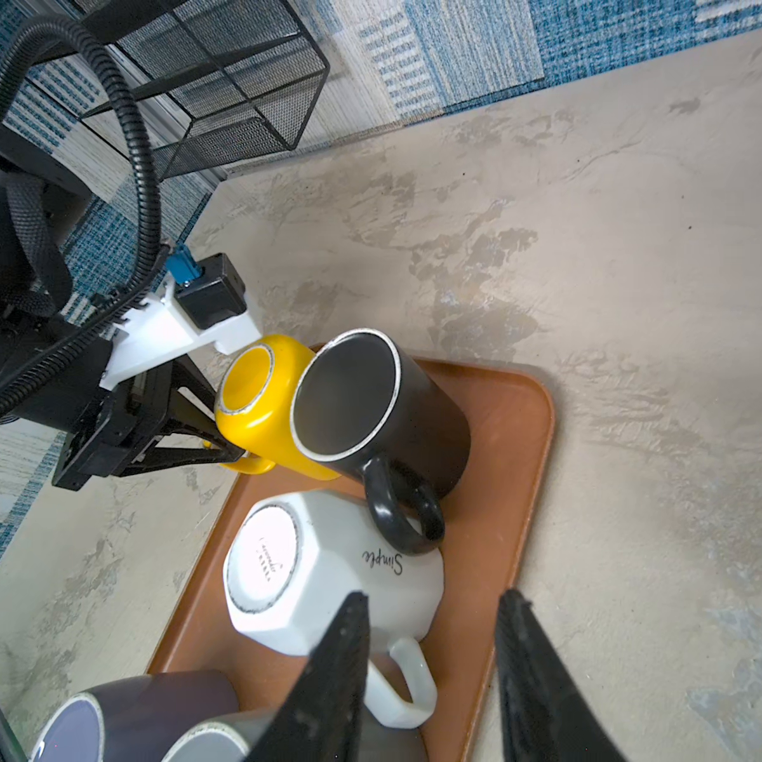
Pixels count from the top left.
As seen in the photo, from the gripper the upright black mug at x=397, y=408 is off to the left.
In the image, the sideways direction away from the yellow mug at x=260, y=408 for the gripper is right.
